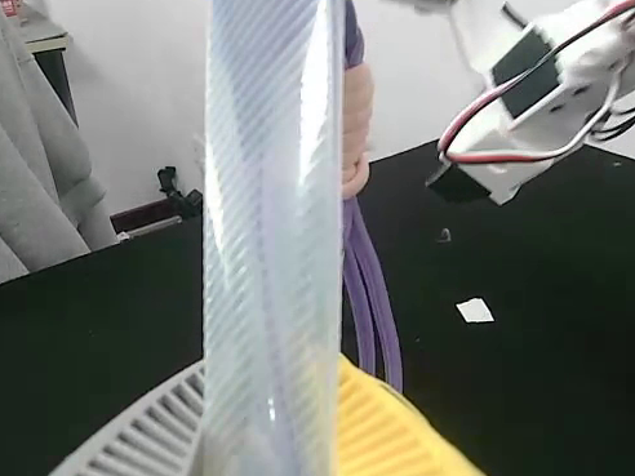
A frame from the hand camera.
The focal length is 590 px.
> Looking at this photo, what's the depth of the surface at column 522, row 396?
0.421 metres
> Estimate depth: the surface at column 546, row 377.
0.438 metres
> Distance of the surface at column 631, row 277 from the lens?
0.539 metres
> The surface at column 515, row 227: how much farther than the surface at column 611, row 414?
0.202 metres
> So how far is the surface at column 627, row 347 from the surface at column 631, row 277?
0.098 metres
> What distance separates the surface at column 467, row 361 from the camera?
0.449 metres
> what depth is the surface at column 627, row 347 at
0.464 metres
